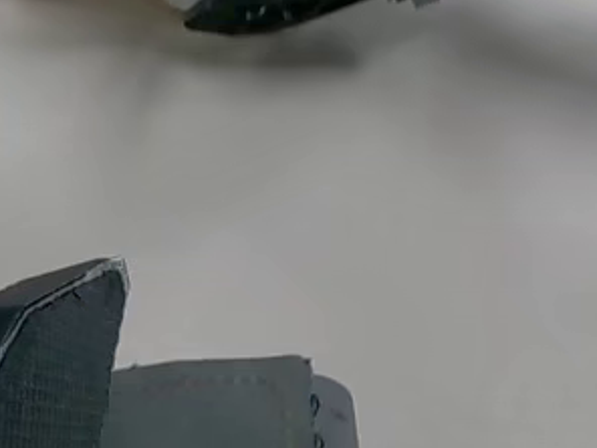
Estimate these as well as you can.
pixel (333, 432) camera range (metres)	0.168
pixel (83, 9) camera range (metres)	0.297
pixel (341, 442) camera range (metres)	0.168
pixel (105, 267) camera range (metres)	0.098
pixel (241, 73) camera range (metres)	0.279
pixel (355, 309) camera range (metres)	0.220
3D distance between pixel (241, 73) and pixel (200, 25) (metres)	0.024
